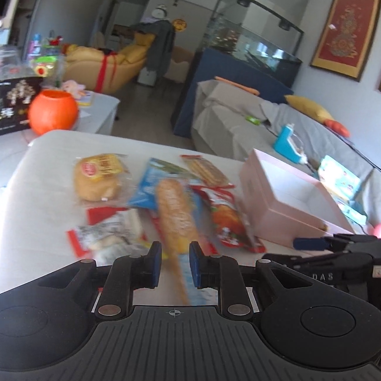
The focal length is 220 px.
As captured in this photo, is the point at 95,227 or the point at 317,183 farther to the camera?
the point at 317,183

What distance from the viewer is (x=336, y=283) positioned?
15.7 cm

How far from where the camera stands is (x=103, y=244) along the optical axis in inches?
7.21

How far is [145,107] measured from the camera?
251.9cm

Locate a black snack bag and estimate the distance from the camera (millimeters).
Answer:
(3,106), 417 millimeters

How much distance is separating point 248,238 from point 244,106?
1.662 metres

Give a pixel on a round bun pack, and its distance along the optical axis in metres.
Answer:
(98, 177), 0.239 metres

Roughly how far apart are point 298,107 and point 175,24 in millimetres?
4483

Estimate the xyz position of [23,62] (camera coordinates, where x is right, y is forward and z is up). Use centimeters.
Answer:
(-51.5, 44.8, 40.8)

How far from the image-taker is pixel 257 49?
69.45 inches

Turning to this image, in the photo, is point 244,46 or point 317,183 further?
point 244,46

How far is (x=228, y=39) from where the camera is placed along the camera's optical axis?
1.690 metres

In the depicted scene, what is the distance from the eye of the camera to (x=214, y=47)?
68.08 inches

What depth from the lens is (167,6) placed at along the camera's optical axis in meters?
3.922

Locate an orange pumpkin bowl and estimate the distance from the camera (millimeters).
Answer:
(53,111), 468 millimeters

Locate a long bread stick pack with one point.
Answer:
(174, 211)

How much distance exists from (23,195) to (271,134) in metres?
1.579

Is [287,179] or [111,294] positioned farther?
[287,179]

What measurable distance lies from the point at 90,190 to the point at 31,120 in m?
0.443

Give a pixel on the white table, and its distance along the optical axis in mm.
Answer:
(36, 182), 232 mm

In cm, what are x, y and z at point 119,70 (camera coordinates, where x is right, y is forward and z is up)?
(-56.0, 153.4, 98.5)

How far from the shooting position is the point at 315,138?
1.326 metres

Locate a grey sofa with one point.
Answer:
[276, 126]
